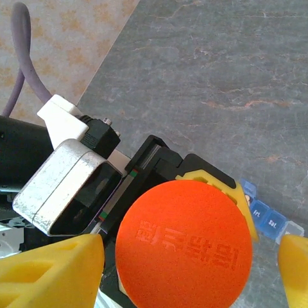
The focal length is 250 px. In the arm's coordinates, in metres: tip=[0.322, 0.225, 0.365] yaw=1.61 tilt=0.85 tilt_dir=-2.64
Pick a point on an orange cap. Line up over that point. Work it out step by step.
Orange cap: at (184, 250)
Spot straight below the gripper: (191, 246)
Offset right in the picture ≈ 0.001 m
Offset up in the picture ≈ -0.001 m
Picture right, in the arm's axes = (cos(yaw), sin(yaw)) = (cos(1.61), sin(1.61)) = (-0.039, 0.999)
Picture up, in the arm's axes = (-sin(yaw), cos(yaw)) = (-0.999, -0.039)
Move = offset right · picture right + offset up · picture up = 0.001 · (-0.039, 0.999) + (-0.001) · (-0.999, -0.039) = (0.001, 0.001) m
Goal = tip + move = (0.322, 0.225) + (0.001, 0.001) = (0.323, 0.226) m
Length of the move = √(0.001² + 0.001²) = 0.001 m
Already lined up (within 0.02 m)? 0.001 < 0.02, so yes
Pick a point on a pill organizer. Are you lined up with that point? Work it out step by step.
Pill organizer: at (268, 217)
Spot straight below the gripper: (191, 246)
Offset right in the picture ≈ -0.030 m (measured parallel to the ground, though from here the point appears right of the landing spot)
Offset up in the picture ≈ 0.019 m
Picture right, in the arm's axes = (cos(yaw), sin(yaw)) = (cos(1.61), sin(1.61)) = (-0.039, 0.999)
Picture up, in the arm's axes = (-sin(yaw), cos(yaw)) = (-0.999, -0.039)
Move = offset right · picture right + offset up · picture up = -0.030 · (-0.039, 0.999) + 0.019 · (-0.999, -0.039) = (-0.018, -0.031) m
Goal = tip + move = (0.322, 0.225) + (-0.018, -0.031) = (0.304, 0.194) m
Length of the move = √((-0.018)² + (-0.031)²) = 0.036 m
Lined up (within 0.02 m)? 0.036 ≥ 0.02, so no
